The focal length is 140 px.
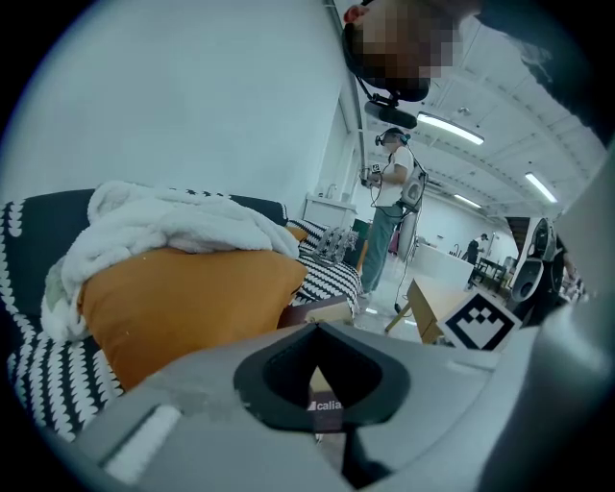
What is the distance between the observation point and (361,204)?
4.349 metres

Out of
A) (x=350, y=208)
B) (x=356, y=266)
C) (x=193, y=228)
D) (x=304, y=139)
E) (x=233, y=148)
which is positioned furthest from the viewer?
(x=350, y=208)

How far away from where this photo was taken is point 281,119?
719 millimetres

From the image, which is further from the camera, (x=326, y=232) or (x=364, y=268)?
(x=364, y=268)

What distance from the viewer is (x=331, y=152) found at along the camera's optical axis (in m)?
2.197

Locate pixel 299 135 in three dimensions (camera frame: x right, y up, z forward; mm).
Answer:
(-121, 926, 954)

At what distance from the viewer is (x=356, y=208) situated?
51.54 inches

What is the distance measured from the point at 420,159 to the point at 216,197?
193.12 inches

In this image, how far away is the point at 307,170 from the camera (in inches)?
49.56

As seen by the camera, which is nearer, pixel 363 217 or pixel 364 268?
pixel 364 268

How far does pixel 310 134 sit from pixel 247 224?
121.4 centimetres

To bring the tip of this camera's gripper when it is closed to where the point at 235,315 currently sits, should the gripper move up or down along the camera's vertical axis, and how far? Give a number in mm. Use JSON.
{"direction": "down", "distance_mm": 36}

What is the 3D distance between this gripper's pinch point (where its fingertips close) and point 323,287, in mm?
436

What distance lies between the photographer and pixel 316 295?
1.563 feet

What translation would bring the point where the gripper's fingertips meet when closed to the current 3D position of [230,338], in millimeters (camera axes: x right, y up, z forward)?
(-116, -56, 45)

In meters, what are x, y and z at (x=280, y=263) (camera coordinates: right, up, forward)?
(-0.094, -0.028, 0.387)

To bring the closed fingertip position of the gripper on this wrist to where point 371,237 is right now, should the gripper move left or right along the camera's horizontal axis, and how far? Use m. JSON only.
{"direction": "right", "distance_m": 0.456}

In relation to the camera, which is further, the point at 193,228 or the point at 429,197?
the point at 429,197

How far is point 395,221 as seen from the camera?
3.452 ft

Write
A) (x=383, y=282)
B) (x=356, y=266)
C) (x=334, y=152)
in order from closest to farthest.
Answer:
(x=356, y=266) → (x=383, y=282) → (x=334, y=152)

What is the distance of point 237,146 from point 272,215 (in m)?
0.428

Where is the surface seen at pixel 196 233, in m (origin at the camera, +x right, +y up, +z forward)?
(-0.237, 0.039, 0.243)

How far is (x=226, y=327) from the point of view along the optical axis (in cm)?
16.3

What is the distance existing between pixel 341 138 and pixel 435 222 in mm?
3848

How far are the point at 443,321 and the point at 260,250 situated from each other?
0.624m

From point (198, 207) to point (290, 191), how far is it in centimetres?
89.1

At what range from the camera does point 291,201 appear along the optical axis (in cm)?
119.6
